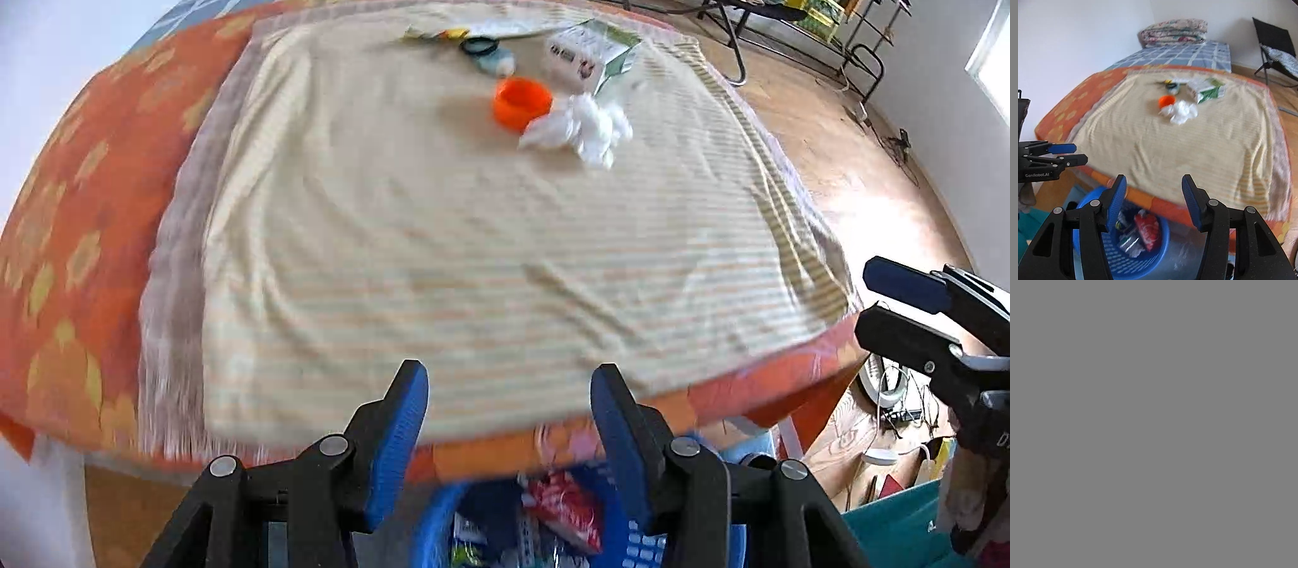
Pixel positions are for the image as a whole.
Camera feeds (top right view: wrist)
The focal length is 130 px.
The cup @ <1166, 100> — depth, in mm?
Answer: 356 mm.
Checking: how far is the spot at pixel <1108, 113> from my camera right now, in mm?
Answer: 397 mm.
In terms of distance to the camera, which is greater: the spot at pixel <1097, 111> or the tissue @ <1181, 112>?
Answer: The spot at pixel <1097, 111>.
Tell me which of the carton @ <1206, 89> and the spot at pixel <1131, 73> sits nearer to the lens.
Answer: The carton @ <1206, 89>.
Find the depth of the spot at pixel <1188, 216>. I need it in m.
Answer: 0.194 m.
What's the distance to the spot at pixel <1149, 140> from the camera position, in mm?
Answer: 302 mm.
